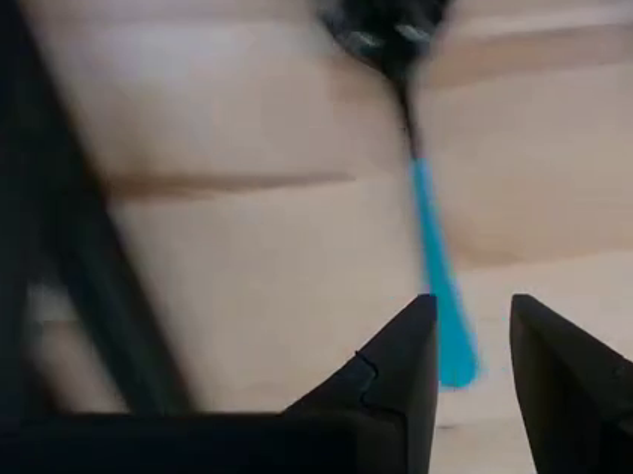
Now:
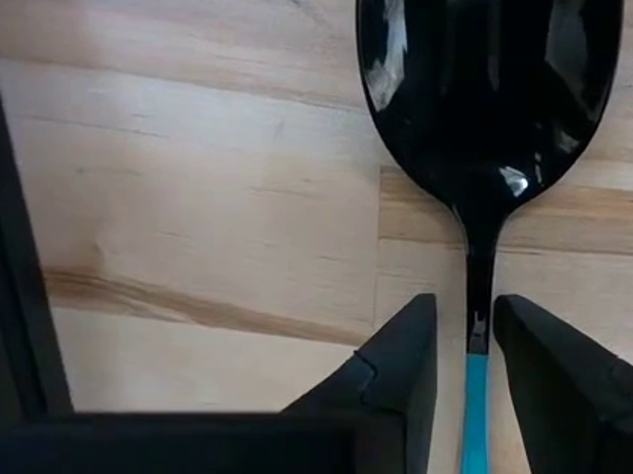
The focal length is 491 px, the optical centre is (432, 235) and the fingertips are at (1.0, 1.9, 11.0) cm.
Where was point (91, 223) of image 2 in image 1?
[141, 140]
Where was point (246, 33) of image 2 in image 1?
out of view
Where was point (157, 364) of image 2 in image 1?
[206, 233]
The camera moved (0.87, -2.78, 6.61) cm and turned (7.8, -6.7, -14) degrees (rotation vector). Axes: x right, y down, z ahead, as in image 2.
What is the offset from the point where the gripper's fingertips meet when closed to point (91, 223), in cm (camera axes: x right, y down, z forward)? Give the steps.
Match in image 1: (141, 140)
Lens distortion: small
With the camera's turn undone = (141, 140) rotated by (-7.8, 6.7, 14) degrees = (240, 156)
Disparity in x = 240 − 91 = 149 px
Pixels from centre = 240 − 432 = -192 px
Depth = (focal length × move right − pixels from centre × move ahead) ÷ disparity = (491 × 0.87 − (-192) × 6.61) ÷ 149 = (427.17 − (-1269.12)) ÷ 149 = 1696.29 ÷ 149 = 11.4 cm
Right of the camera = (x − centre x) × depth ÷ focal length = (91 − 432) × 11.4 ÷ 491 = -7.9 cm
Down from the camera = (y − centre y) × depth ÷ focal length = (223 − 235) × 11.4 ÷ 491 = -0.3 cm
Offset = (right, down, depth) − fingertips = (-7.9, -0.3, 11.4) − (1.0, 1.9, 11.0) = (-8.9, -2.2, 0.4) cm
If I closed now, would that point be between the fingertips? no
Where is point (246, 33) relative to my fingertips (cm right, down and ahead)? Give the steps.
Match in image 1: out of view, so can't triangulate
Depth by eye ≈ 9.5 cm
Right of the camera = (x − centre x) × depth ÷ focal length = (246 − 432) × 9.5 ÷ 491 = -3.6 cm
Down from the camera = (y − centre y) × depth ÷ focal length = (33 − 235) × 9.5 ÷ 491 = -3.9 cm
Offset = (right, down, depth) − fingertips = (-3.6, -3.9, 9.5) − (1.0, 1.9, 11.0) = (-4.6, -5.8, -1.5) cm
If I closed now, would that point be between the fingertips? no
